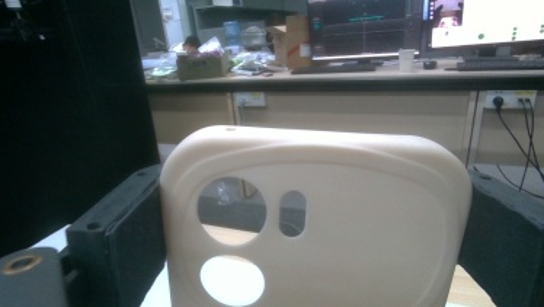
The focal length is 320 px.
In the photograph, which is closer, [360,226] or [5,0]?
[360,226]

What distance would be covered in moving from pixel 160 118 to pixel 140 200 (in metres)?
2.092

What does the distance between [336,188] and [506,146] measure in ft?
5.247

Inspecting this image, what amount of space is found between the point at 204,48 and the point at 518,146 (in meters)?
1.741

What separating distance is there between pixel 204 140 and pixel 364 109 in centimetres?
156.3

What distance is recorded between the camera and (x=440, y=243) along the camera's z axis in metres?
0.079

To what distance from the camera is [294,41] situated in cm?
187.2

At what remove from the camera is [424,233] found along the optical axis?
7.9 centimetres

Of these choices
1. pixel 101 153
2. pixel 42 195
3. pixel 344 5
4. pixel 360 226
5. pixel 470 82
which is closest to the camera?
pixel 360 226

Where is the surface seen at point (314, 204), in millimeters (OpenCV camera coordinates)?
(11, 13, 80)

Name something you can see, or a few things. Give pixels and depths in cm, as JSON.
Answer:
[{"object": "beige phone case", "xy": [316, 229], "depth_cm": 8.1}]

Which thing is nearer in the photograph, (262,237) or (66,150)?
(262,237)

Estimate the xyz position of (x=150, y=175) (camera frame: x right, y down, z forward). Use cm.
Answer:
(-3.3, 0.6, 8.7)

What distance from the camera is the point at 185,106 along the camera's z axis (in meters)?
1.930

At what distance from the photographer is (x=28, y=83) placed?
4.016 ft

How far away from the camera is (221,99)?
181.4cm

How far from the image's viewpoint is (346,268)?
8.3 centimetres

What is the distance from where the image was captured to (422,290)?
82mm
